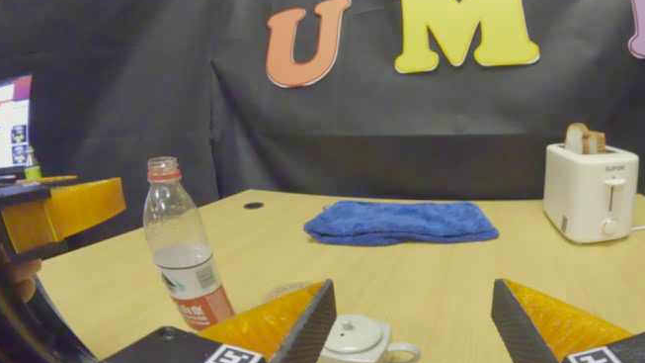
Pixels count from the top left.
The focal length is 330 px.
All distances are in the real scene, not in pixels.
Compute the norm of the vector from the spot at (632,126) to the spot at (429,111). The direct distance between the spot at (632,126) and the spot at (429,111) works out to 47.6 centimetres.
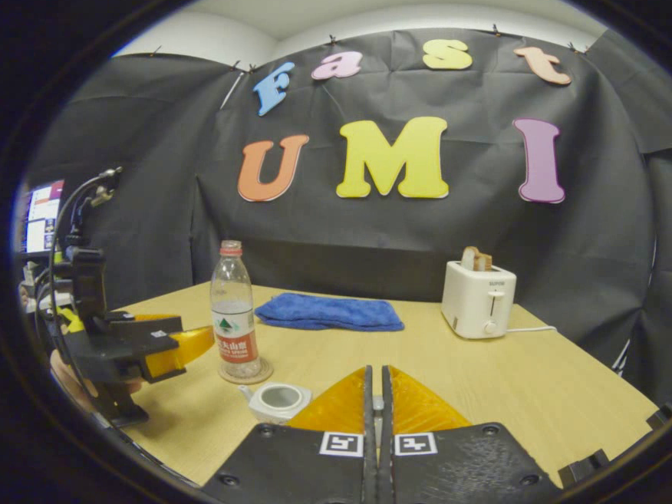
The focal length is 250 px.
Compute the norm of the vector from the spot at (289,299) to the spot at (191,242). The direct distance between the spot at (289,299) and the spot at (191,242) works out to 63.6 centimetres.
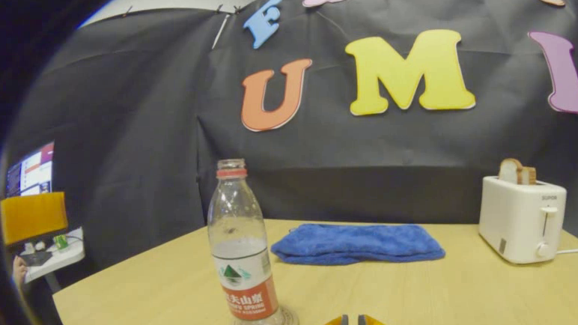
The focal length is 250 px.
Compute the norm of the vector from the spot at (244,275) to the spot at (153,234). The direct distance between the spot at (244,275) and the spot at (153,234) works out to 84.7 centimetres.
